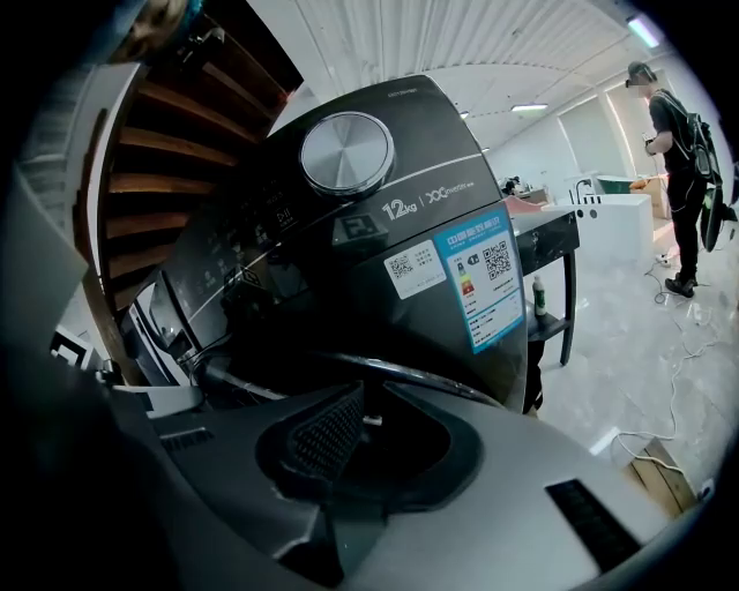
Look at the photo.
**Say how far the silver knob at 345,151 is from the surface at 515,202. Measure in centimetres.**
359.2 cm.

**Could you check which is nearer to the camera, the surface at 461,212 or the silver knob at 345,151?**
The silver knob at 345,151.

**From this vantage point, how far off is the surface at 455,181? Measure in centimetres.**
10.6 cm.

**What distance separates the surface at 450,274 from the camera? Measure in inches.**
4.9 in.

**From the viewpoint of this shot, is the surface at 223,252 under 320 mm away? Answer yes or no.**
Yes.

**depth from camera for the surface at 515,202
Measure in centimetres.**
224.4 cm.

